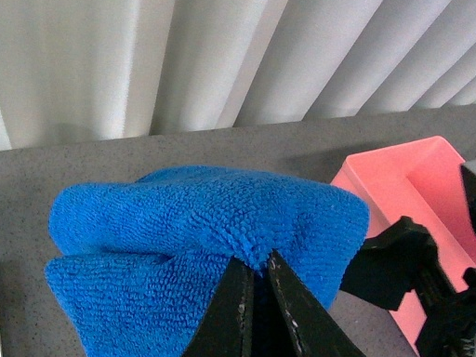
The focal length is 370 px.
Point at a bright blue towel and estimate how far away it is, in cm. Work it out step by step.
Location: (147, 244)
Edge pixels: (67, 314), (323, 184)
Size in pixels = sqrt((323 - 67)^2 + (314 - 184)^2) = 287 px
Real size ≈ 10.3 cm
Depth = focal length * real size / size in pixels = 370 * 10.3 / 287 = 13.3 cm
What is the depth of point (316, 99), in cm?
75.6
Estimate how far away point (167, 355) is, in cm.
11.2
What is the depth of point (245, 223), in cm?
9.9
